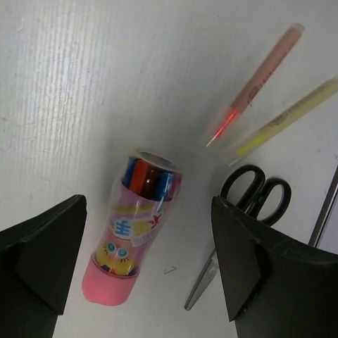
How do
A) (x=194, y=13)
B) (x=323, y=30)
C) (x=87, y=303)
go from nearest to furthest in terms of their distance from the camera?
(x=194, y=13), (x=323, y=30), (x=87, y=303)

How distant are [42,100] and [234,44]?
15.5cm

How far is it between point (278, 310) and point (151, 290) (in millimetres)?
217

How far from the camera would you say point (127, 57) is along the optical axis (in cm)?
20.8

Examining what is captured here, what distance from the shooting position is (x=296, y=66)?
0.763ft

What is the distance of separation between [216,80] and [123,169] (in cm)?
10.4

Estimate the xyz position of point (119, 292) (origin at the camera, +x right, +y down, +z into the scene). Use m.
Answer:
(-0.039, 0.095, 0.211)

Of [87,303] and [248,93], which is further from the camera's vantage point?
[87,303]

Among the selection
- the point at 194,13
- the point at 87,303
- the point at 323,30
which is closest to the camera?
the point at 194,13

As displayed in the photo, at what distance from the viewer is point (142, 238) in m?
0.201

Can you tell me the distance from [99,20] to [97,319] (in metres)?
0.262

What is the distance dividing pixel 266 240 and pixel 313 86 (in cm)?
20.1

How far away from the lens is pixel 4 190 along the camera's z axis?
0.711 feet

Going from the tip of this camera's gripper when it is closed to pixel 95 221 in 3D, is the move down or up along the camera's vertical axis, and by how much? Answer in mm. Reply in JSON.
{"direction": "down", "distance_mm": 28}

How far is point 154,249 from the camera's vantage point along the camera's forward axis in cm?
25.3

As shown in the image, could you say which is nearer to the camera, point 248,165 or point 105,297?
point 105,297

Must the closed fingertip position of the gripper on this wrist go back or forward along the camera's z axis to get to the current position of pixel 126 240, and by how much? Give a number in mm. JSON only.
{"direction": "forward", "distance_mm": 51}

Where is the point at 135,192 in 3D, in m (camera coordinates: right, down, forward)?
(-0.023, 0.016, 0.192)

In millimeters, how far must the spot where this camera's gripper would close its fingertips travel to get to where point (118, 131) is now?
91

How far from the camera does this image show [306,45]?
0.230 m

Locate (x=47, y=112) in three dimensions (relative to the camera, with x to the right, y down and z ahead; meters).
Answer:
(-0.093, -0.044, 0.208)

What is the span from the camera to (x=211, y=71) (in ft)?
0.727

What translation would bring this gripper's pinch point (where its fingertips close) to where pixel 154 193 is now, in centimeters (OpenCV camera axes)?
(0.2, -0.1, 4.3)

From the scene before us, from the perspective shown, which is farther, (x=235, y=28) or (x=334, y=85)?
(x=334, y=85)

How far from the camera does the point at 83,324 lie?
0.855 feet

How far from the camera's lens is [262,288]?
76mm

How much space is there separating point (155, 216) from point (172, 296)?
118 mm
